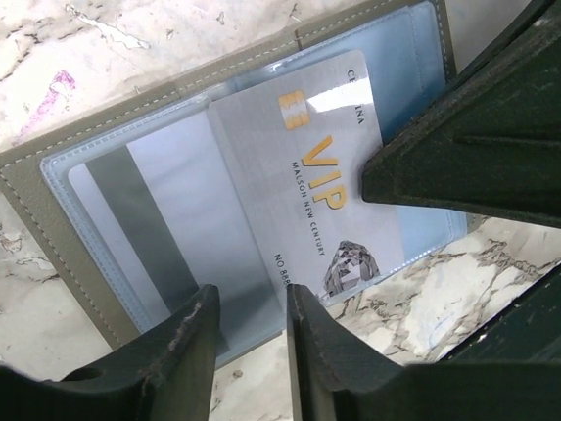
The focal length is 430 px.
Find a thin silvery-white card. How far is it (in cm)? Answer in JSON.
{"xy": [296, 126], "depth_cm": 14.2}
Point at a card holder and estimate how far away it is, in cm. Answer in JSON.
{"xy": [122, 264], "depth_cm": 14.2}
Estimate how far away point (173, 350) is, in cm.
8.6
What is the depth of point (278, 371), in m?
0.18
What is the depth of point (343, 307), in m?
0.18
